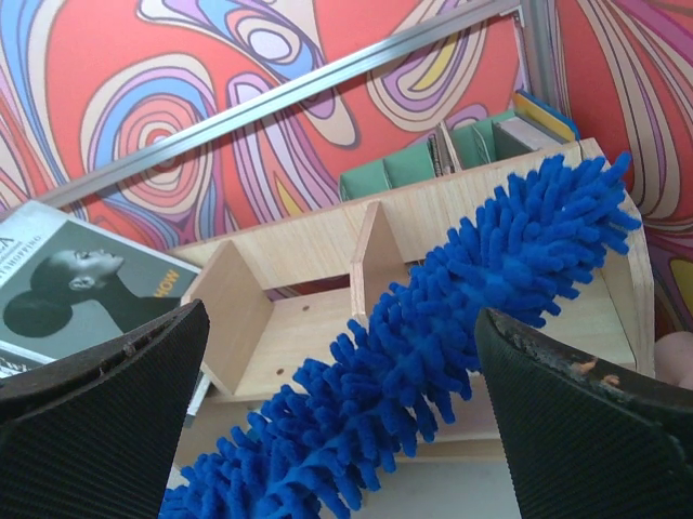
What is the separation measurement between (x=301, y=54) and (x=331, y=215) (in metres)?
0.362

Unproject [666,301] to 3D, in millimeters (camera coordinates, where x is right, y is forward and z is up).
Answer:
(411, 543, -47)

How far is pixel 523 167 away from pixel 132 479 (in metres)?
0.366

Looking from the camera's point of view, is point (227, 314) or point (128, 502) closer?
point (128, 502)

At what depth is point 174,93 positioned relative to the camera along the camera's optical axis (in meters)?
0.700

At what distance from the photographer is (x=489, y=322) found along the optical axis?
0.454 ft

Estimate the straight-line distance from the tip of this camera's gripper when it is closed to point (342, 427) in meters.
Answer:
0.086

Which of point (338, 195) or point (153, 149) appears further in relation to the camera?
point (338, 195)

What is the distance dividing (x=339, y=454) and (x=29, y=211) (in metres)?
0.472

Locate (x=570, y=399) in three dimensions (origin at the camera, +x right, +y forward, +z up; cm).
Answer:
(4.7, 8.8, -2.8)

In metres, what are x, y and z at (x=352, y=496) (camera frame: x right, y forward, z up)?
(0.003, 0.199, -0.109)

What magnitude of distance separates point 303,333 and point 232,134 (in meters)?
0.420

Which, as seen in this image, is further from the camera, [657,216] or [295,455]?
[657,216]

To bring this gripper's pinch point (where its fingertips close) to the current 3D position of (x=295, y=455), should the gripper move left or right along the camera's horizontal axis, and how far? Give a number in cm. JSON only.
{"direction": "left", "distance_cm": 2.2}

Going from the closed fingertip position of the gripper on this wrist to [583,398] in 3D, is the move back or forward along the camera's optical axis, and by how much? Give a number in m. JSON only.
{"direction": "back", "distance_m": 0.066}

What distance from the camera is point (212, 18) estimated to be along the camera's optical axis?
0.644 metres

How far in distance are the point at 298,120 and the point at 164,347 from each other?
669 millimetres

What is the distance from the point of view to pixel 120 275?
0.475 m

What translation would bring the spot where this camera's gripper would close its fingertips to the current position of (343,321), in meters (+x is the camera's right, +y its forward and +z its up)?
(0.000, 0.326, -0.046)

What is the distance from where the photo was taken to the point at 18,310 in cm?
40.8

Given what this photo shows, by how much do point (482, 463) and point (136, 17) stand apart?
2.636 ft

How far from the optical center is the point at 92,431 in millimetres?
83

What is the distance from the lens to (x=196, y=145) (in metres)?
0.696

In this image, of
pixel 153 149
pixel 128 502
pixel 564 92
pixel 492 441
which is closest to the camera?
pixel 128 502

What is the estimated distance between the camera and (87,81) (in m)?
0.688

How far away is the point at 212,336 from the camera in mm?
439

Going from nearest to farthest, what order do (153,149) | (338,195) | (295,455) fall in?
(295,455)
(153,149)
(338,195)
